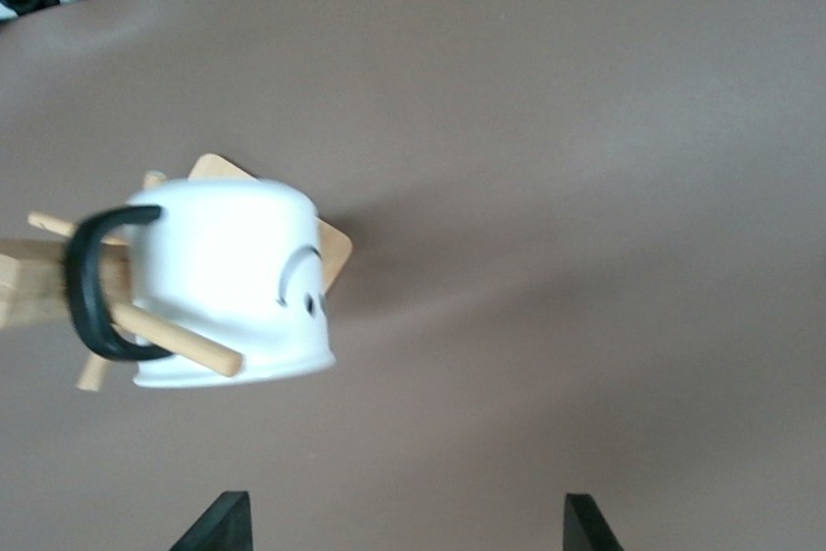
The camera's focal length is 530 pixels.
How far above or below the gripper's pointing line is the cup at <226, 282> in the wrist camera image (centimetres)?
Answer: Moving 7.3 cm up aligns it.
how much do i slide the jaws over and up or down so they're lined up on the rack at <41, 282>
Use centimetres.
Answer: Correction is 13.7 cm to the left and 7.4 cm up.
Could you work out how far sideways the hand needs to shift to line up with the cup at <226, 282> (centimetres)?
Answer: About 8.3 cm to the left, I think.
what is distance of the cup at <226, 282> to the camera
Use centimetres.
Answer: Roughly 22.7 cm.
